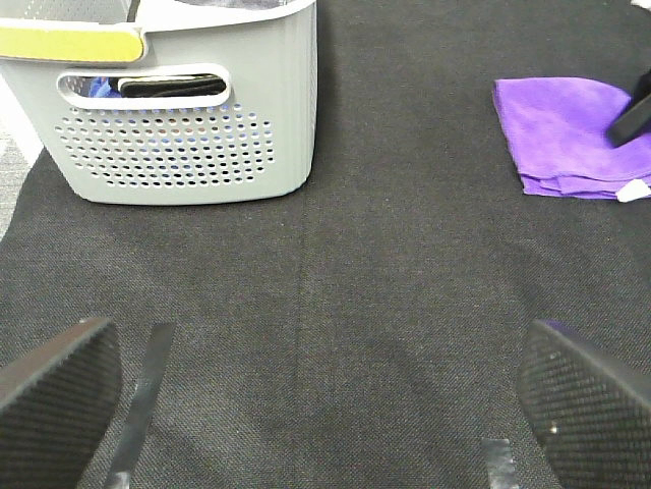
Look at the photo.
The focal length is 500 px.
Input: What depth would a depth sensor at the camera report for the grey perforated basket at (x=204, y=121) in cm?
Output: 38.9 cm.
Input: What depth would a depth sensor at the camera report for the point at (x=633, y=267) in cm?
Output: 40.8 cm.
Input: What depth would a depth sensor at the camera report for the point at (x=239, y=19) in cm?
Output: 32.6 cm.
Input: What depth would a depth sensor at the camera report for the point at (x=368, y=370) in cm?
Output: 36.3 cm.
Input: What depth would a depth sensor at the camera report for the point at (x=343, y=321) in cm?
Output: 38.9 cm.
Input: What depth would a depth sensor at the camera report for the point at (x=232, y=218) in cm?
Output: 46.2 cm.
